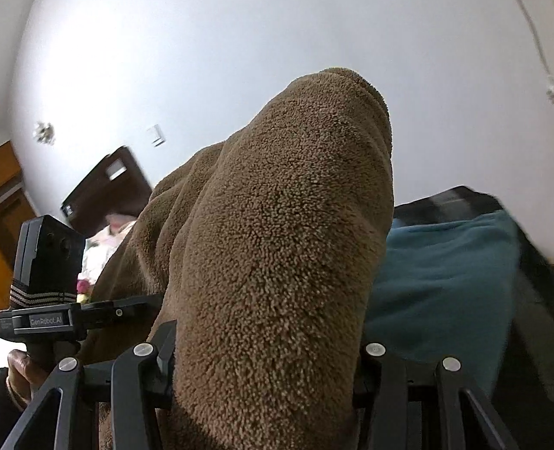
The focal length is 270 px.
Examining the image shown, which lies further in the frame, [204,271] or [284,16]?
[284,16]

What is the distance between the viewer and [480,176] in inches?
25.30

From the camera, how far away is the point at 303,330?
6.5 centimetres

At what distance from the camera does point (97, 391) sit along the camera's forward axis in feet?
0.20

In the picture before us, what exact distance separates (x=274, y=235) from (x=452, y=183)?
2.775 ft

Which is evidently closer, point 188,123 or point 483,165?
point 483,165

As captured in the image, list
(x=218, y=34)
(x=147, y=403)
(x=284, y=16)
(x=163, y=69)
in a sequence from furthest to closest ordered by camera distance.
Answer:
(x=163, y=69)
(x=218, y=34)
(x=284, y=16)
(x=147, y=403)

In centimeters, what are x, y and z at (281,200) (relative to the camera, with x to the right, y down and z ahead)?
(0.2, -0.7, 8.1)

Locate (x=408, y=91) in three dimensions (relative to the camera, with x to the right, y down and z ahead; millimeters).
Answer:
(376, -373, 616)

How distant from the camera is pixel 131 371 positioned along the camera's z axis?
0.221 feet

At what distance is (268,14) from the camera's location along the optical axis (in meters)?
0.62

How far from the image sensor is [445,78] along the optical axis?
543mm

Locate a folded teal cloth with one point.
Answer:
[442, 284]

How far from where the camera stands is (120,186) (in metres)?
1.32

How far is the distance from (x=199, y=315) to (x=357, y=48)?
2.574 ft

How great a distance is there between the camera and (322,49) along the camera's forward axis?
25.26 inches

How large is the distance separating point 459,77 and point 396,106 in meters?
0.22

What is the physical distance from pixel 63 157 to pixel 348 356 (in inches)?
90.83
